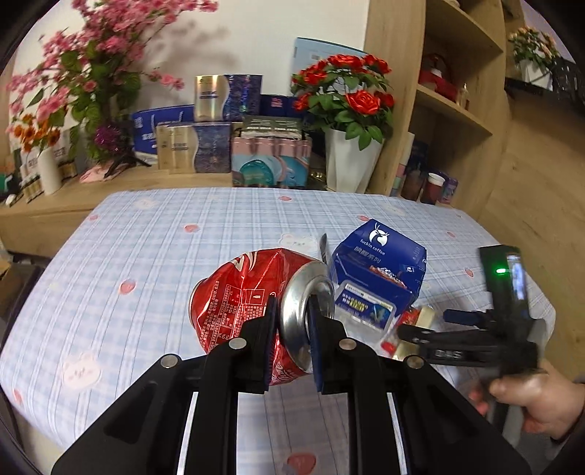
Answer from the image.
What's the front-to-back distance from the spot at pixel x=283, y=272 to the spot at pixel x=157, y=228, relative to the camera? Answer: 211 mm
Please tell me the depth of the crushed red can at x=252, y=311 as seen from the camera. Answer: 138 mm
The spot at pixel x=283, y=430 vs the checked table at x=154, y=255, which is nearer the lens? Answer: the spot at pixel x=283, y=430
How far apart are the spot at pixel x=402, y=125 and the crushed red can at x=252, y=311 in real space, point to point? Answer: 596 mm
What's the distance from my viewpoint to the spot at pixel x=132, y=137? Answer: 637 mm
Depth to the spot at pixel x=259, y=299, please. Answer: 141 mm
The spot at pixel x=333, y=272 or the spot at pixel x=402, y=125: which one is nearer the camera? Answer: the spot at pixel x=333, y=272
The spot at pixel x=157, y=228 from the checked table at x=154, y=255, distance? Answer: 78 mm
